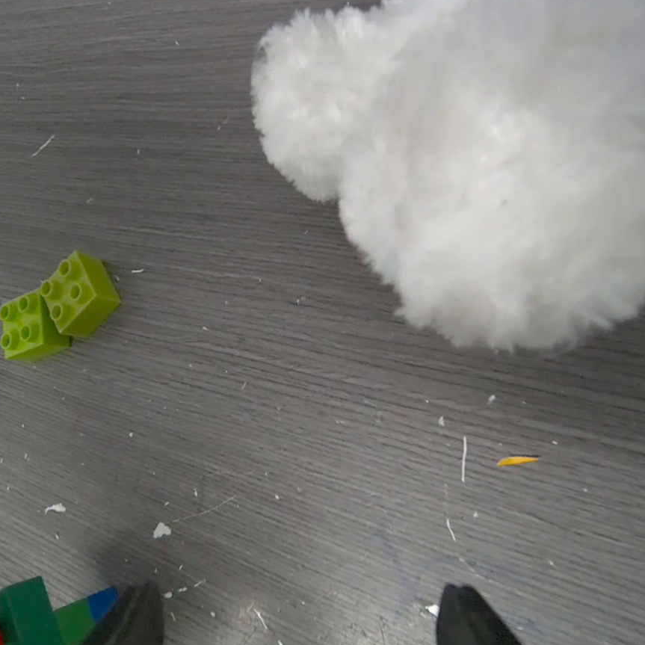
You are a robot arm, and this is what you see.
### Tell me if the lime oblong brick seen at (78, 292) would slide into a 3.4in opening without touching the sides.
yes

